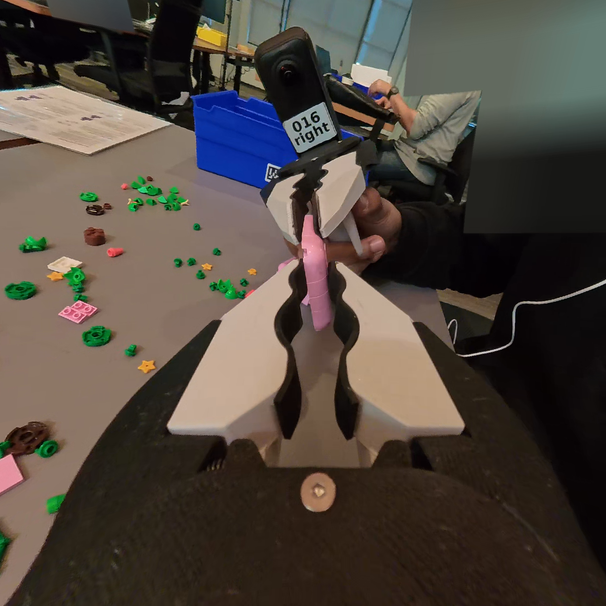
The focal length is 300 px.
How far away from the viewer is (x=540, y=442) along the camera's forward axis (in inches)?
8.36

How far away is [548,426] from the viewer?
0.21m

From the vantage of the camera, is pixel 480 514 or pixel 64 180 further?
pixel 64 180

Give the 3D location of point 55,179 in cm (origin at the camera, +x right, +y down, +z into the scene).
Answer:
(-28.6, -14.6, 36.2)

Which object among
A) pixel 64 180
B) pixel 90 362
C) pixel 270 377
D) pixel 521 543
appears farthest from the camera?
pixel 64 180

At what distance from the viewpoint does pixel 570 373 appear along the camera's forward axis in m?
0.21

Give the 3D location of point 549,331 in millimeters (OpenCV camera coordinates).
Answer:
(207, 23, 235)

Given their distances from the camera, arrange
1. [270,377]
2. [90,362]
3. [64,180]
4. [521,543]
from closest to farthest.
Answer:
[521,543] → [270,377] → [90,362] → [64,180]

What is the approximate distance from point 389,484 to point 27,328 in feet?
0.85

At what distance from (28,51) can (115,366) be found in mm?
2814

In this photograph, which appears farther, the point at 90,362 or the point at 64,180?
the point at 64,180

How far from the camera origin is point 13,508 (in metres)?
0.15

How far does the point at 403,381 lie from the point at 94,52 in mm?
3222

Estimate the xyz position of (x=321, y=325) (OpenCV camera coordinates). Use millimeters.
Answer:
(11, 11, 152)

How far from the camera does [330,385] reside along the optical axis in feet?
0.80

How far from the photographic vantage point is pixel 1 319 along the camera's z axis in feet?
0.71

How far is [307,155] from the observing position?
0.818 ft

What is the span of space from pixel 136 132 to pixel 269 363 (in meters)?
0.63

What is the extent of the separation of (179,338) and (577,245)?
330 mm

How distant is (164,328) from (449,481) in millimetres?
234

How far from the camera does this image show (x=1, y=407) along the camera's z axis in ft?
0.58

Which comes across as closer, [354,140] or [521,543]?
[521,543]

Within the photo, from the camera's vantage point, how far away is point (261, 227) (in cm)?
40.9
